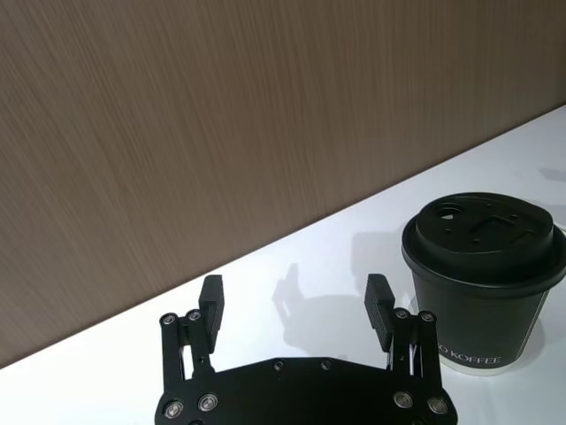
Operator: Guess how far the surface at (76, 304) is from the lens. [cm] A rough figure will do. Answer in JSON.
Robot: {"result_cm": 35}
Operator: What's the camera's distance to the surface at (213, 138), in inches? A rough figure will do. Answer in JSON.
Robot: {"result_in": 14}
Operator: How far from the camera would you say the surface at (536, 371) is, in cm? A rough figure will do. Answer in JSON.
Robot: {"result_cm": 23}
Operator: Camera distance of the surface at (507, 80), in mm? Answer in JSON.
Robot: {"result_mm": 508}
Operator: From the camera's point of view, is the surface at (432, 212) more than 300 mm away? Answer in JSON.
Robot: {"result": false}
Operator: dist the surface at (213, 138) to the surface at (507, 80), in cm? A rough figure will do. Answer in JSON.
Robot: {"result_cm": 45}
